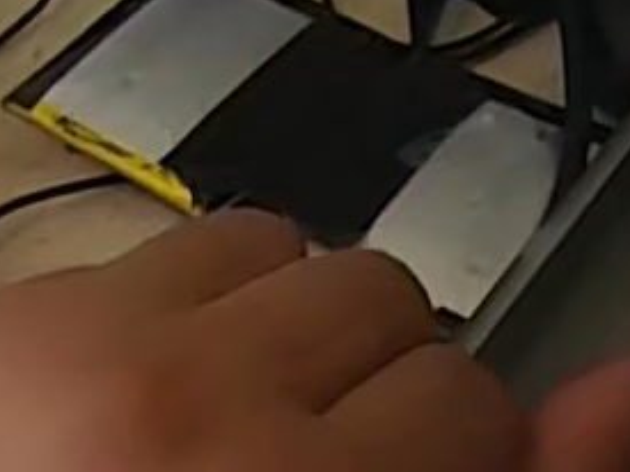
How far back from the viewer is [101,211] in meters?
0.376

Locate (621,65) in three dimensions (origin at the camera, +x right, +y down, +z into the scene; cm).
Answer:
(8.1, -4.5, 38.0)

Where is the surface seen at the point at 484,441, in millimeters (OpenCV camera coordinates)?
(21, 26, 178)

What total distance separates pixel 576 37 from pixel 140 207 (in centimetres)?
12.3

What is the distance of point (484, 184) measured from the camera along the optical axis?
0.356 metres

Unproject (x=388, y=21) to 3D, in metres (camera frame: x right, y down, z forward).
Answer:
(0.021, -0.062, 0.418)

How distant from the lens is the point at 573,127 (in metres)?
0.361

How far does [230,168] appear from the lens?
14.27 inches

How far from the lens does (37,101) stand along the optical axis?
0.380 meters

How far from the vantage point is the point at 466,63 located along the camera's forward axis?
0.401m

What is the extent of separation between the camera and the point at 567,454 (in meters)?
0.184

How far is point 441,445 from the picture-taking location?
17.1cm

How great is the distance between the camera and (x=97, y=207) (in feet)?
1.237

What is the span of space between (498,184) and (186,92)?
0.088 metres
